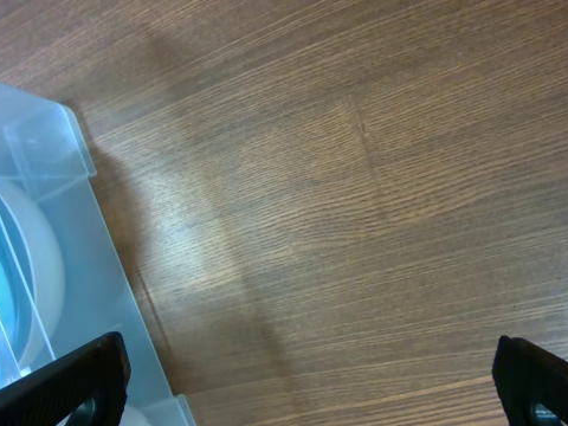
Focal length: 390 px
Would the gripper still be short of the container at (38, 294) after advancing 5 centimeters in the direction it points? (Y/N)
Y
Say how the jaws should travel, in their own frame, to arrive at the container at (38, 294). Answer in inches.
7.0 inches left, 2.9 inches down and 4.8 inches forward
